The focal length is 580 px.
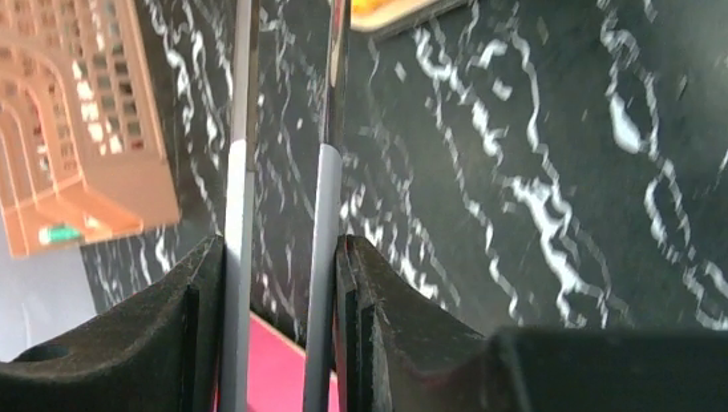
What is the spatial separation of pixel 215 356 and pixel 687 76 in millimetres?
225

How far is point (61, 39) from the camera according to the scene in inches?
20.21

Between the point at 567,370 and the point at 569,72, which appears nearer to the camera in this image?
the point at 567,370

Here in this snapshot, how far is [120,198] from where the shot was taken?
0.533 metres

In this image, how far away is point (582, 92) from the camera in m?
0.280

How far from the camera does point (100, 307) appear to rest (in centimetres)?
78.8

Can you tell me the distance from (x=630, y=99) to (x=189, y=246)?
1.430ft

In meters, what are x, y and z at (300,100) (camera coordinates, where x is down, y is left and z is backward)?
(-0.077, 0.047, -0.417)

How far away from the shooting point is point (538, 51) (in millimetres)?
290

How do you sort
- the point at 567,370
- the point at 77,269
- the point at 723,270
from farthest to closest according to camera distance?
the point at 77,269 → the point at 723,270 → the point at 567,370

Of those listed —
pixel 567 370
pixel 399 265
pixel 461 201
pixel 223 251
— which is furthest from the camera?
pixel 399 265

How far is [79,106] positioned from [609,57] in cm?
45.5

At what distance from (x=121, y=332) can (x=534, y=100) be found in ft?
0.846

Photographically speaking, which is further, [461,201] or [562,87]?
[461,201]

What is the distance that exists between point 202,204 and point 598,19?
1.262 ft

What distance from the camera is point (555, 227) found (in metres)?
0.303

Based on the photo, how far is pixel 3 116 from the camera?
676mm

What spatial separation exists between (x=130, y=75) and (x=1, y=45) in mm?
118

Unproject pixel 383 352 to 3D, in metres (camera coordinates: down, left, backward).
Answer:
(0.020, -0.002, -0.082)

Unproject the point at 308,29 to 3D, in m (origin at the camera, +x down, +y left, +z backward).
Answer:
(-0.123, 0.039, -0.397)

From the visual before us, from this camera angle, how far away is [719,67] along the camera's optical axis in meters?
0.241

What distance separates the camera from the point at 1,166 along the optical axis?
2.406ft

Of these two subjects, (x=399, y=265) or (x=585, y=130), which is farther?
(x=399, y=265)
